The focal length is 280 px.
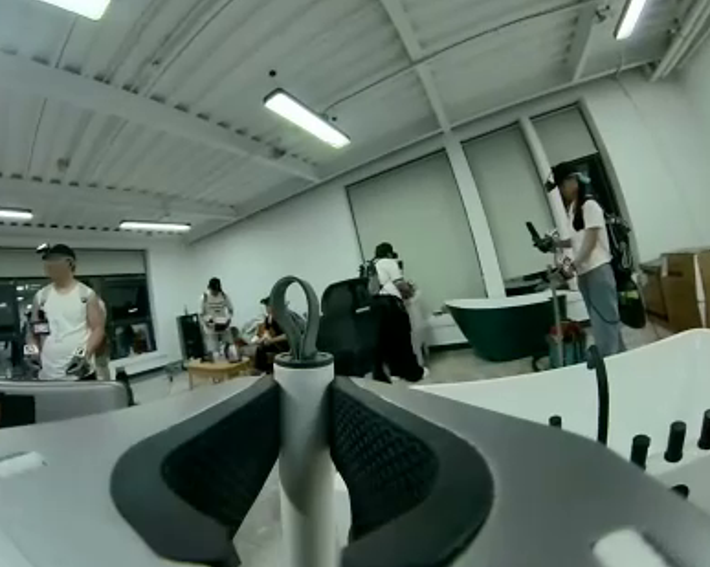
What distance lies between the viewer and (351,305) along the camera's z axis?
138.8 centimetres

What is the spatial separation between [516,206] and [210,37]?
3.449 meters

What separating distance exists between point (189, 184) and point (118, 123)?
1.548 metres

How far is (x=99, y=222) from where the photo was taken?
334.9 centimetres

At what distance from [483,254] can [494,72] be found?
1993 mm

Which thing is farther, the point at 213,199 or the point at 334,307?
the point at 213,199

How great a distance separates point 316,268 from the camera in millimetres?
4135

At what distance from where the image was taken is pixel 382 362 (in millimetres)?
1560

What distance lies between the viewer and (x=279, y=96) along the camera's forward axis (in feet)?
5.344

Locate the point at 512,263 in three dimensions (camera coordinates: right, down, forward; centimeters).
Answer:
(186.3, -19.2, 314.8)

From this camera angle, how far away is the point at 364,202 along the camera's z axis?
3811 millimetres

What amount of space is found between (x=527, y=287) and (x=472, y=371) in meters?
1.262

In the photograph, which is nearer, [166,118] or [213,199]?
[166,118]

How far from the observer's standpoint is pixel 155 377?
398.9 centimetres

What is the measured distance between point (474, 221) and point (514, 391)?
250.6cm

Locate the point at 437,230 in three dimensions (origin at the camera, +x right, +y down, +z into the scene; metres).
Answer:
(1.053, -0.649, 3.461)

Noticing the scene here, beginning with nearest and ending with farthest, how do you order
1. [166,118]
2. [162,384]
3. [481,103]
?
[166,118], [481,103], [162,384]

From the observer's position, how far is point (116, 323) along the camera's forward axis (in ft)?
12.745

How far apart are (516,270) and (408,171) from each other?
182.8 cm

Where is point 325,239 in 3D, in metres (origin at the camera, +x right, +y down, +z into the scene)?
(-0.425, -0.642, 4.031)

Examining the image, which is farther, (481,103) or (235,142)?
(481,103)

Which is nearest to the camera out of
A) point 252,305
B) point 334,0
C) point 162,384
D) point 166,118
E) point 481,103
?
point 334,0

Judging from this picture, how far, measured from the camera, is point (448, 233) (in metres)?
3.414
